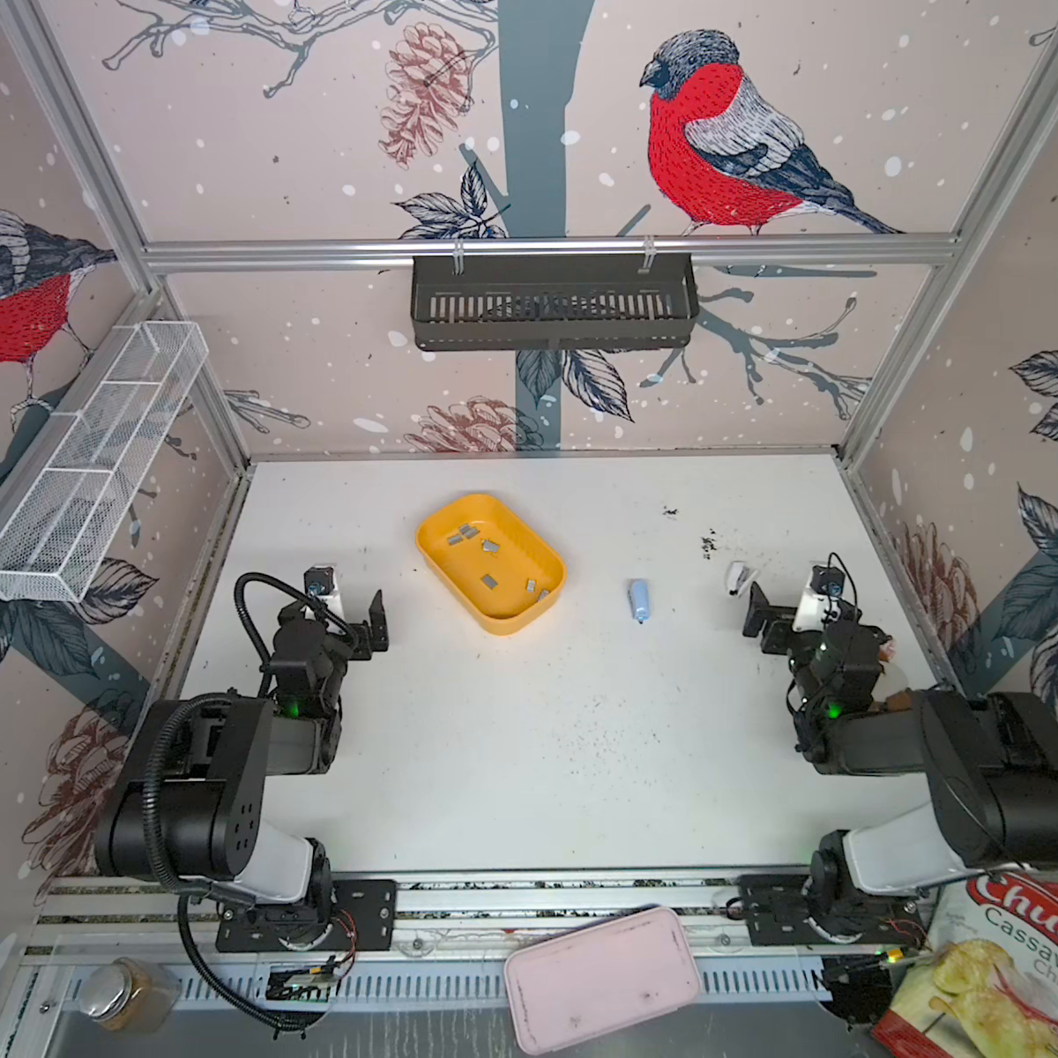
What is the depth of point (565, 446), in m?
1.27
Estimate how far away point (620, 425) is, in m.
1.24
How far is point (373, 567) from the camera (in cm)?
107.9
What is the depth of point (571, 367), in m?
1.14
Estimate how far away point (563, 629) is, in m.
0.99
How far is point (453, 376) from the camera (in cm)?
115.4
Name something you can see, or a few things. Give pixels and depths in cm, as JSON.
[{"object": "black hanging wire basket", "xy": [505, 304], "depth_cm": 107.5}]
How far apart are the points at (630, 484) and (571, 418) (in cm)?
16.8
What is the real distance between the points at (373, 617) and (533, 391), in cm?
53.7
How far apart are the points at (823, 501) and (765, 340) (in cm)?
30.7
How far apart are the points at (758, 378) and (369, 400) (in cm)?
71.0
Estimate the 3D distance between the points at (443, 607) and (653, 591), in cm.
33.9
